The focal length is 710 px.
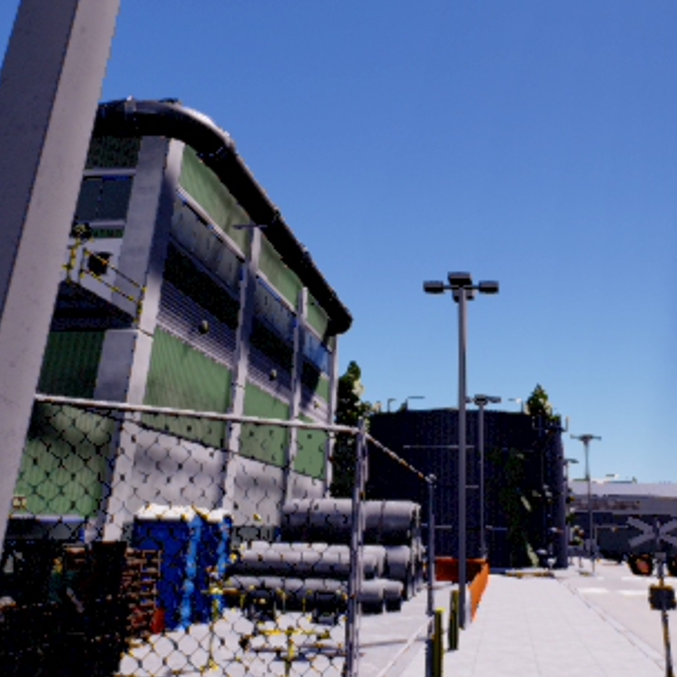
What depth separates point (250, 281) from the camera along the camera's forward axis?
96.6ft

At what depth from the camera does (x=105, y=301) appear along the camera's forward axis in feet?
63.5

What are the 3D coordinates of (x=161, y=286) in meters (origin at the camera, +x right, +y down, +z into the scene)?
(-5.35, -1.77, 22.32)

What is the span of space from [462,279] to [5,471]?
20.7 m

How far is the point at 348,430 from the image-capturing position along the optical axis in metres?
4.69

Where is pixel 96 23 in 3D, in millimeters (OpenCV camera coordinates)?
(-664, -881, 1928)

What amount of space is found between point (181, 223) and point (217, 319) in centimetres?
431

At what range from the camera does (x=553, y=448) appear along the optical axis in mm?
62919

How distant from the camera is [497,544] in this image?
2285 inches

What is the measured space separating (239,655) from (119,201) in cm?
1330

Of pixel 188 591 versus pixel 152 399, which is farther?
pixel 152 399

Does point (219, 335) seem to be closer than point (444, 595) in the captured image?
Yes

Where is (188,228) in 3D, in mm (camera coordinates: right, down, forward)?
(-5022, -3899, 24332)

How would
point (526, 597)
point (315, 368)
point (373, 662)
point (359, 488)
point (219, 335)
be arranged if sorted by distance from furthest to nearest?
point (315, 368) > point (526, 597) > point (219, 335) > point (373, 662) > point (359, 488)

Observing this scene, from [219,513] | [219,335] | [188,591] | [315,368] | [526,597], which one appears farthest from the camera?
[315,368]

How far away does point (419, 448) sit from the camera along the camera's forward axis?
2402 inches

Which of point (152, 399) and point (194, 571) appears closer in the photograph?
point (194, 571)

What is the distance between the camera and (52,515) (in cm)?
1759

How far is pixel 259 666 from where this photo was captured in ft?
49.4

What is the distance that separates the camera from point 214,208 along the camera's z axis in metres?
26.2

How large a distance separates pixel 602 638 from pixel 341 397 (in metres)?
46.7

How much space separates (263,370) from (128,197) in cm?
1178

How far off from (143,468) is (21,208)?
20.9 meters
